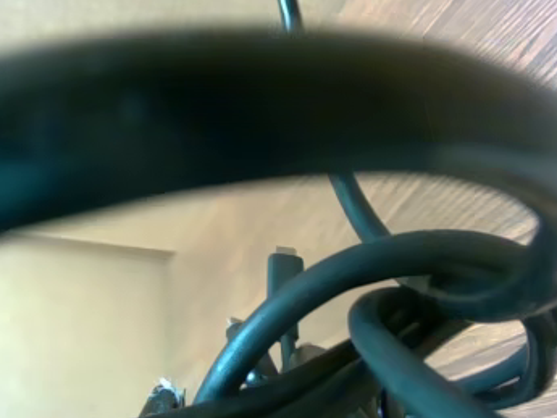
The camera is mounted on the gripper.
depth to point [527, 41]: 16.5 in
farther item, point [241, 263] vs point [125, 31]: point [241, 263]
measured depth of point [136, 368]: 41.7 in
